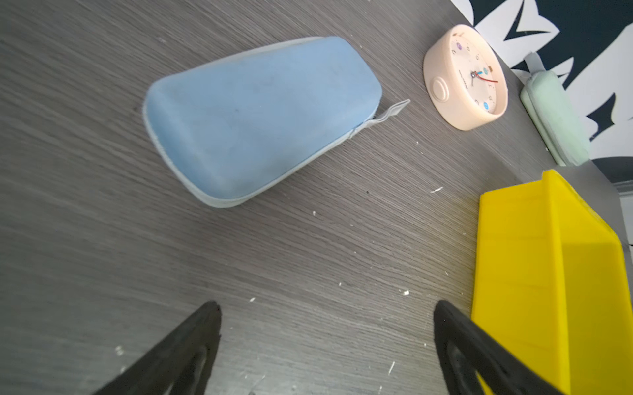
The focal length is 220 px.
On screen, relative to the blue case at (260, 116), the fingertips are lower.
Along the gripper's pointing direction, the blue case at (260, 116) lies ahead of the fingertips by 3.0 inches.
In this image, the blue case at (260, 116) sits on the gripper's left.
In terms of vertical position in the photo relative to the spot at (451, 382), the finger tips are further up.
